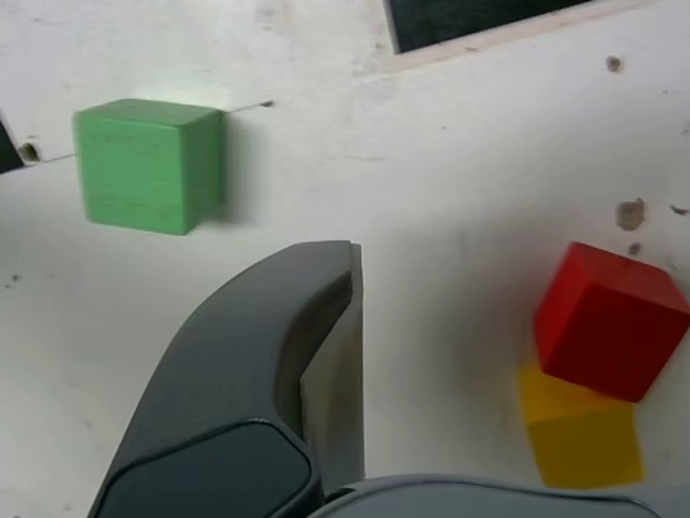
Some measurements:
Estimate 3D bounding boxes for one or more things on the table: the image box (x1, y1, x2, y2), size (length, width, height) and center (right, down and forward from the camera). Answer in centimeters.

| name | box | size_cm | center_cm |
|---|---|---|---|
| green cube | [75, 99, 224, 234] | [4.2, 4.0, 4.1] | [-7.0, -3.8, 22.7] |

